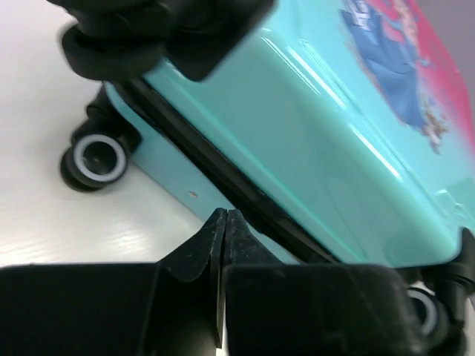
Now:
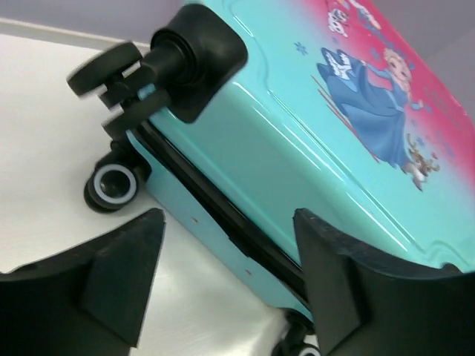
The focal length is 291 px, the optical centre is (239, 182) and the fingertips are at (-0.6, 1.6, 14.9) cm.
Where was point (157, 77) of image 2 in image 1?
[174, 15]
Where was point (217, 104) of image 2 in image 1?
[239, 57]
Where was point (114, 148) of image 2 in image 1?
[92, 114]
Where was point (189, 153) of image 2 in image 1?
[195, 119]
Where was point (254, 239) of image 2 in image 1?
[267, 212]
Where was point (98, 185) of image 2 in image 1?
[80, 160]
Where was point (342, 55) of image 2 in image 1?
[361, 2]
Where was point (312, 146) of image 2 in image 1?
[348, 109]
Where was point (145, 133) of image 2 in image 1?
[137, 93]
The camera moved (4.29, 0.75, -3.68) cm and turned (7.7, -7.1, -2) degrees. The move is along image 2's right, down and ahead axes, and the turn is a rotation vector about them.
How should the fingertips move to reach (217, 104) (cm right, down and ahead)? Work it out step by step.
Match in image 1: (239, 57)
Lens distortion: small
With the camera's turn undone = (239, 57) rotated by (-7.7, 7.1, 2) degrees = (278, 101)
Disparity in x = 278 - 217 = 61 px
Pixels from centre = 278 - 239 = 39 px
Depth = (focal length × move right - pixels from centre × move ahead) / disparity = (291 × 4.29 - 39 × (-3.68)) / 61 = (1248.39 - (-143.52)) / 61 = 1391.91 / 61 = 22.8 cm
Right of the camera = (x - centre x) × depth / focal length = (217 - 239) × 22.8 / 291 = -1.7 cm
Down from the camera = (y - centre y) × depth / focal length = (104 - 182) × 22.8 / 291 = -6.1 cm
Offset = (right, down, depth) - fingertips = (-1.7, -6.1, 22.8) - (-0.6, 1.6, 14.9) = (-1.1, -7.7, 7.9) cm
Between the fingers? no
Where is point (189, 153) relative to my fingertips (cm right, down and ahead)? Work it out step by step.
Match in image 1: (195, 119)
Lens distortion: small
With the camera's turn undone = (195, 119) rotated by (-7.7, 7.1, 2) degrees = (233, 159)
Disparity in x = 233 - 189 = 44 px
Pixels from centre = 233 - 239 = -6 px
Depth = (focal length × move right - pixels from centre × move ahead) / disparity = (291 × 4.29 - (-6) × (-3.68)) / 44 = (1248.39 - 22.08) / 44 = 1226.31 / 44 = 27.9 cm
Right of the camera = (x - centre x) × depth / focal length = (189 - 239) × 27.9 / 291 = -4.8 cm
Down from the camera = (y - centre y) × depth / focal length = (153 - 182) × 27.9 / 291 = -2.8 cm
Offset = (right, down, depth) - fingertips = (-4.8, -2.8, 27.9) - (-0.6, 1.6, 14.9) = (-4.2, -4.4, 13.0) cm
Between the fingers? no
